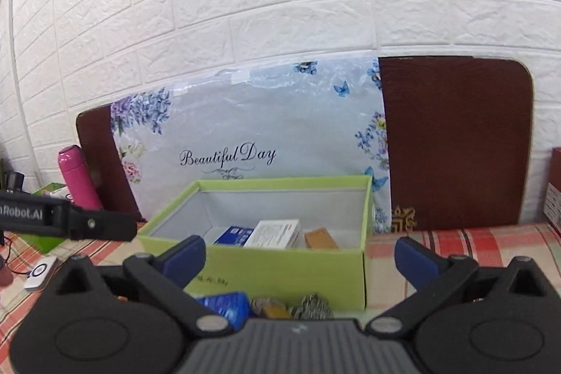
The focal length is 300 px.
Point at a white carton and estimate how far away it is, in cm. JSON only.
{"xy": [274, 232], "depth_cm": 40.2}
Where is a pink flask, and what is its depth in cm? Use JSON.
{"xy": [78, 177], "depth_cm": 51.8}
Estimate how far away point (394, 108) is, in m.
0.361
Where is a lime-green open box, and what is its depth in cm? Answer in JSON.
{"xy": [281, 266], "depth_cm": 28.3}
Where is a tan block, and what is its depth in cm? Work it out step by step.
Location: (319, 238)
Edges: (304, 238), (332, 238)
Apparent span = 332 - 304 = 28 px
True span ≈ 3.8 cm
Depth = focal length · true span / apparent span = 300 · 3.8 / 28 = 40.7 cm
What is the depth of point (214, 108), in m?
0.426
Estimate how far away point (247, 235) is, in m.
0.435
